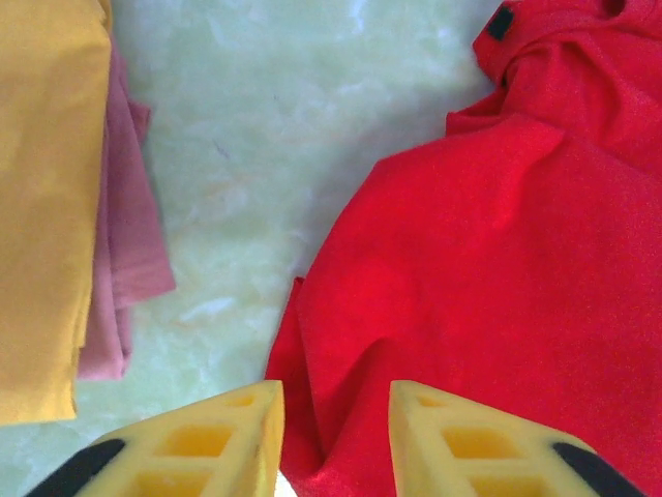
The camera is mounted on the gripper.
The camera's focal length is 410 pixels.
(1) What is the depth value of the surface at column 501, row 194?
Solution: About 192 mm from the camera.
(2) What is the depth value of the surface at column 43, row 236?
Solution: About 173 mm from the camera.
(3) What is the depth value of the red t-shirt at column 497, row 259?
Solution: About 195 mm from the camera.
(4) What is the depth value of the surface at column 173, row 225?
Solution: About 222 mm from the camera.
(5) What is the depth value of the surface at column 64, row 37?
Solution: About 171 mm from the camera.
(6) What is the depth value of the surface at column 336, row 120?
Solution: About 240 mm from the camera.
